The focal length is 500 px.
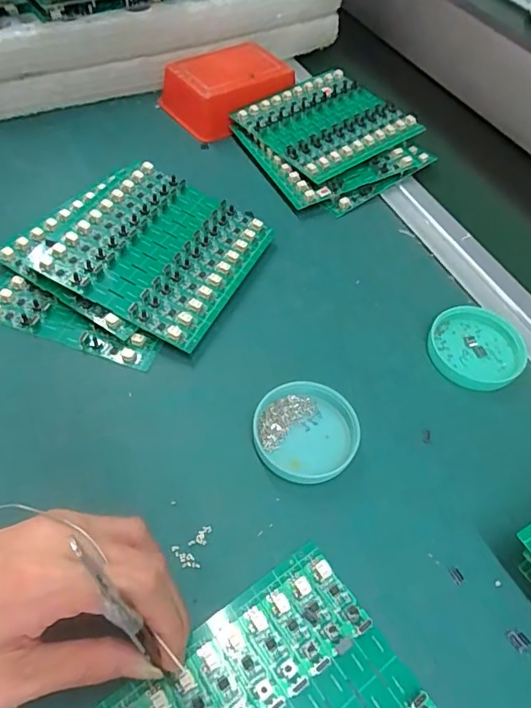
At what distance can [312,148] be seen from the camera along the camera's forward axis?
46.1cm

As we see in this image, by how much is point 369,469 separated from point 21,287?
0.915ft

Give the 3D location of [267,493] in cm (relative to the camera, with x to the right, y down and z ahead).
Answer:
(0.1, 8.2, 29.5)

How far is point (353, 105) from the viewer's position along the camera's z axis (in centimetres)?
51.5

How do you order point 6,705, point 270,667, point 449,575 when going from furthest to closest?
point 449,575 > point 270,667 > point 6,705

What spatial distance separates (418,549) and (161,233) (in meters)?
0.285

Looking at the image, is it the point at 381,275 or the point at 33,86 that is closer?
the point at 381,275

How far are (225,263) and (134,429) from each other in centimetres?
14.4

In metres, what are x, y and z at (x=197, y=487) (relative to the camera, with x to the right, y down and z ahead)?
(-0.040, 0.079, 0.294)

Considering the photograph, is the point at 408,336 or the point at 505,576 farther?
the point at 408,336

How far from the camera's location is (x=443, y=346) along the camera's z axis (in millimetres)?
367

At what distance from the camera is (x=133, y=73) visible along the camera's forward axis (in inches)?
20.70

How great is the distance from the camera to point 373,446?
0.315 m

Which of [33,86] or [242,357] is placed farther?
[33,86]

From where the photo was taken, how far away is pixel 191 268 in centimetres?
37.4

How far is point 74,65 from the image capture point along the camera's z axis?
0.493 meters

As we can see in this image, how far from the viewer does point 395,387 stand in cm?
34.7

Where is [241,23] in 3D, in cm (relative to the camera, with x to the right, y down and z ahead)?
(-2.7, -36.4, 55.0)

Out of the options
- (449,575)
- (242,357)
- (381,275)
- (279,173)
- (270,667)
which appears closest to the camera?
(270,667)

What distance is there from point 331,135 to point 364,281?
160mm

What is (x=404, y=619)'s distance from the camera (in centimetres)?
26.5

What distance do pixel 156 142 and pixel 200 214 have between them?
0.179m

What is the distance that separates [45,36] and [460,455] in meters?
0.509
